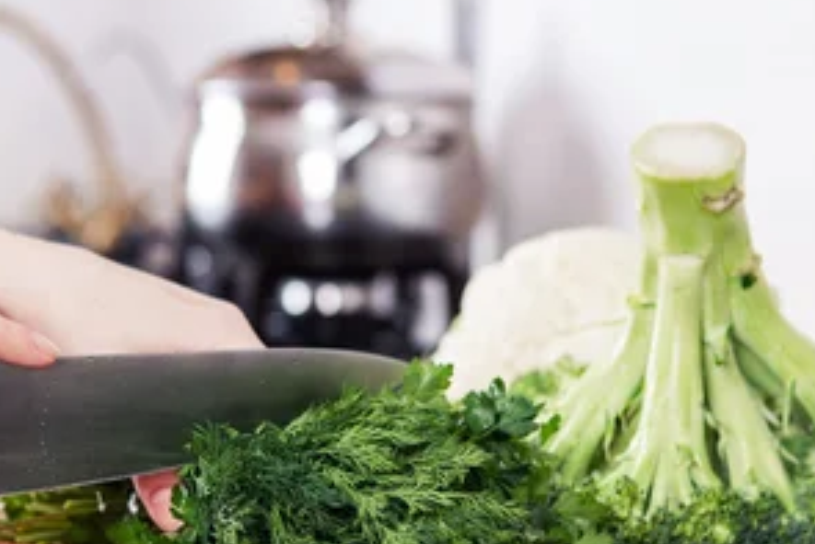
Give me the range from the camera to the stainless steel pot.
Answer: Roughly 1.86 m.
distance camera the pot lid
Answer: 1.87 m, roughly.
